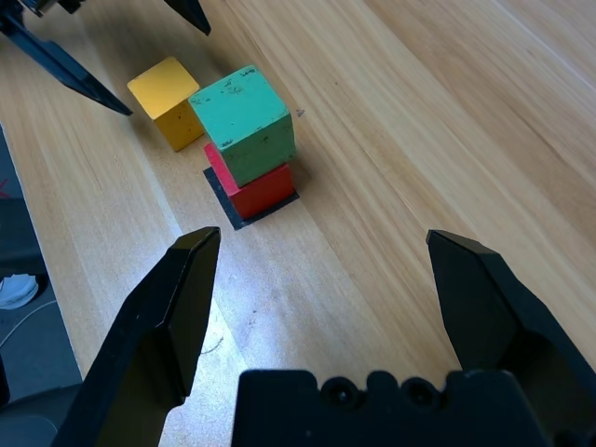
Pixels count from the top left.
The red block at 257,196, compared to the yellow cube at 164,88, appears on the right side in the image.
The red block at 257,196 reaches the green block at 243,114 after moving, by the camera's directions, 0.2cm left, 3.7cm up and 4.7cm back.
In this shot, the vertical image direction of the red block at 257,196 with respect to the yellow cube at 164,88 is down.
